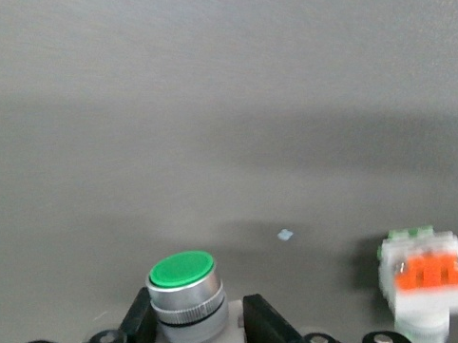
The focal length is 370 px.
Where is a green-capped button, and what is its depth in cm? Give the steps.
Pixel: (183, 268)
Endpoints: (150, 279), (212, 258)
Size in the image = √((212 - 150)² + (279 - 258)²) = 65 px
True size ≈ 2.3 cm
Depth = focal length × true size / size in the image = 370 × 2.3 / 65 = 13.1 cm
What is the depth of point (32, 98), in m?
0.188
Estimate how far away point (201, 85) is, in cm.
17.9
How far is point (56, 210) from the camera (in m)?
0.209
